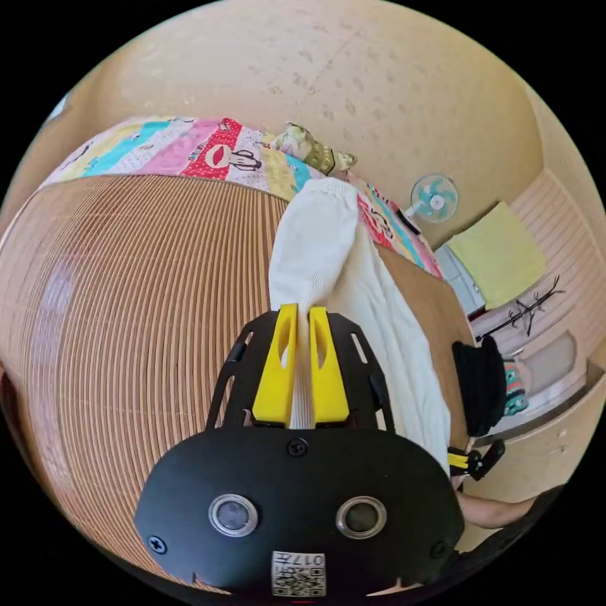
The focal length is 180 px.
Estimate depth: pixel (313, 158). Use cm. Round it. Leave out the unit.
68
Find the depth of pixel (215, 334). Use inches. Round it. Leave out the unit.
8
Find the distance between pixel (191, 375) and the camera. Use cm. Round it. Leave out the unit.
18
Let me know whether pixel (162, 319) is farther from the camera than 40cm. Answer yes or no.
no
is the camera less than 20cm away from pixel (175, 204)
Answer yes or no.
no
